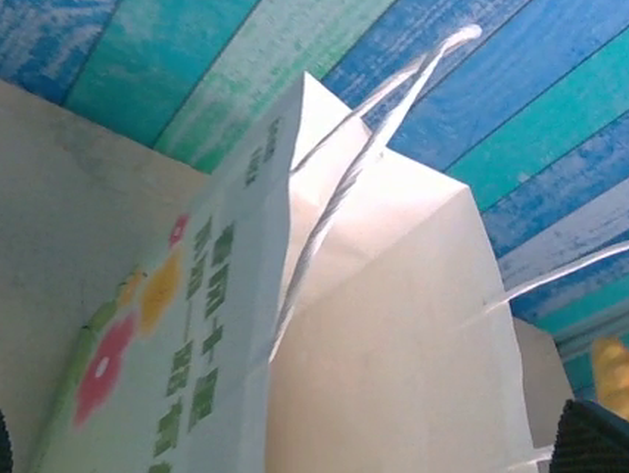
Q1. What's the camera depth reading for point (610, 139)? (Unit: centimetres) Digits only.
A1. 64.2

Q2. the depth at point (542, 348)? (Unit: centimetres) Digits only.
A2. 89.6

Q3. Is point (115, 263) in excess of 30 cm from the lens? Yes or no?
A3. Yes.

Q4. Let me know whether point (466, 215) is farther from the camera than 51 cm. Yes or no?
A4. No.

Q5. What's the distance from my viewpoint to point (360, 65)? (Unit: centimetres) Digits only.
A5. 53.9

